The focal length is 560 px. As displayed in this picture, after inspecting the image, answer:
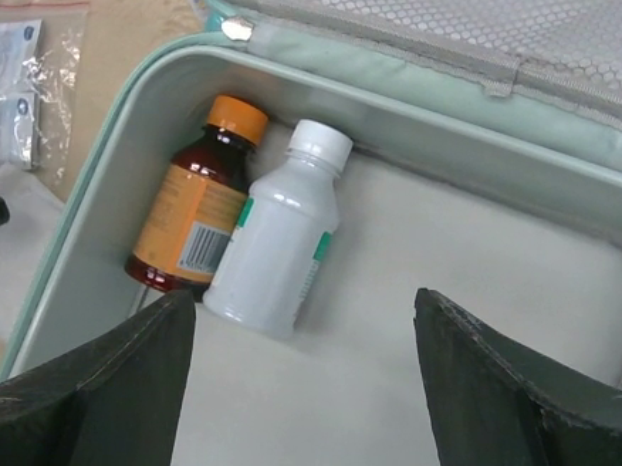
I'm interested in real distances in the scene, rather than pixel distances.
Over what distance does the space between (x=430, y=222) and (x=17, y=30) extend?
0.290m

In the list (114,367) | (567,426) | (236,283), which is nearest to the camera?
(567,426)

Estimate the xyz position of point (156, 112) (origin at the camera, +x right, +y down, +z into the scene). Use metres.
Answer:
(-0.070, -0.055, 0.255)

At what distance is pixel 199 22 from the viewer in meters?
0.329

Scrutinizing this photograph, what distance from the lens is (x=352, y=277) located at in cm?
28.0

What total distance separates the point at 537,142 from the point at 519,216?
70 millimetres

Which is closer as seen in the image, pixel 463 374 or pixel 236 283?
pixel 463 374

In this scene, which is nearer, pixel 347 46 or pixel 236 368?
pixel 347 46

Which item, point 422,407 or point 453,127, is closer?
point 453,127

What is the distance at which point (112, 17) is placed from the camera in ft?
1.134

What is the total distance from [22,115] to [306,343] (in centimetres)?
22.7

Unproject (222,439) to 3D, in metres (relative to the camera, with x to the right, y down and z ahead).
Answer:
(-0.045, 0.106, 0.284)

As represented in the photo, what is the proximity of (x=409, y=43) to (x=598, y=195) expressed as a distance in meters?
0.091

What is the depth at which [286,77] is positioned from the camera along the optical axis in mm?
224

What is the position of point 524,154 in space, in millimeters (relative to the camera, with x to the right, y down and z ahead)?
(76, -28, 200)

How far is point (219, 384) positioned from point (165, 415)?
0.575 feet

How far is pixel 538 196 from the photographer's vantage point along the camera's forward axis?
0.798 ft

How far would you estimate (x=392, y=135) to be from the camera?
246 mm

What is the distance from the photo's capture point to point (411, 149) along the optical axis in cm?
25.6

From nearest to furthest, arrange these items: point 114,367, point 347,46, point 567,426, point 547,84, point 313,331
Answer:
point 567,426, point 114,367, point 547,84, point 347,46, point 313,331

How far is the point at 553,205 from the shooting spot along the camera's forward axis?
0.246 meters

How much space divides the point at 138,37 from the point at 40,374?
295 millimetres

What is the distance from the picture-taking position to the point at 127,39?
341mm
